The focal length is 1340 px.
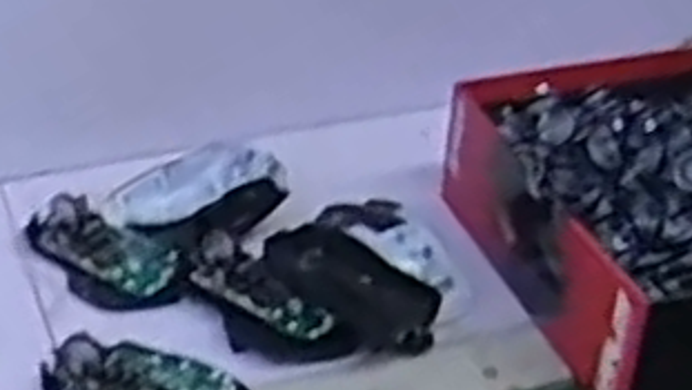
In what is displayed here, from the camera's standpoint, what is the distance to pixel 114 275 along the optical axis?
2.634ft

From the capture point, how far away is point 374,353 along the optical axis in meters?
0.75

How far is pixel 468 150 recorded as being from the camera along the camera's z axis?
2.752 feet

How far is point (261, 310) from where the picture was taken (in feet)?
2.52

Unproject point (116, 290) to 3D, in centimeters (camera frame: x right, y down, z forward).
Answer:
(-13.7, 5.7, 79.6)

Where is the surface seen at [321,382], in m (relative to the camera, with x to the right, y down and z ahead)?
(-0.013, 0.103, 0.735)

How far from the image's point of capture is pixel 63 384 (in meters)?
0.71

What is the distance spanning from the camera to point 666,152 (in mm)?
883

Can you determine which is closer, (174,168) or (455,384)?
(455,384)

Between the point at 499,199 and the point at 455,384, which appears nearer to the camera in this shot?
the point at 455,384

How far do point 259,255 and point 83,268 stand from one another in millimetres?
107

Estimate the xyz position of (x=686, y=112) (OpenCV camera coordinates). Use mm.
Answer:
(220, -53, 894)

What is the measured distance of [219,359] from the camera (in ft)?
2.45

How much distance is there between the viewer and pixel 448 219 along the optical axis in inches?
34.02

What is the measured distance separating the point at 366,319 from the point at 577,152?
0.19 m

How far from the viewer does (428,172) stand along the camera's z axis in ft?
3.06

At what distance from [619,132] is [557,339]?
0.17m

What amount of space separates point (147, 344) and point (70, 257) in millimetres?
88

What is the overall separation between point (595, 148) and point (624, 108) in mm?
41

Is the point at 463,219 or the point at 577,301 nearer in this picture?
the point at 577,301

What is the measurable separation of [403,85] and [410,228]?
1.12m
